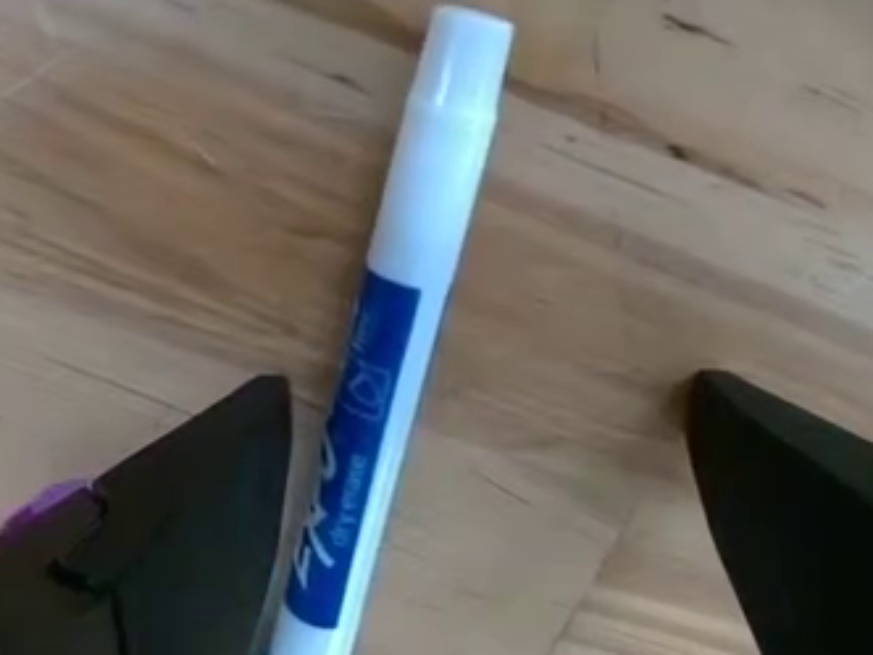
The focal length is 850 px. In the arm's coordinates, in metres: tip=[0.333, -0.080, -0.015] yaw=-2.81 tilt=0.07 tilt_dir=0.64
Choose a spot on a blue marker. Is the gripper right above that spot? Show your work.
Blue marker: at (369, 382)
Spot straight below the gripper: (498, 409)
Offset right in the picture: about -0.015 m
Offset up in the picture: about 0.012 m
Picture right, in the arm's axes = (cos(yaw), sin(yaw)) = (cos(-2.81), sin(-2.81)) = (-0.946, -0.326)
Picture up, in the arm's axes = (-sin(yaw), cos(yaw)) = (0.326, -0.946)
Move = offset right * picture right + offset up * picture up = -0.015 * (-0.946, -0.326) + 0.012 * (0.326, -0.946) = (0.018, -0.006) m
Target = tip + move = (0.333, -0.080) + (0.018, -0.006) = (0.351, -0.086) m
Length of the move = sqrt(0.018^2 + (-0.006)^2) = 0.019 m
Lined up (within 0.02 m)? 0.019 < 0.02, so yes
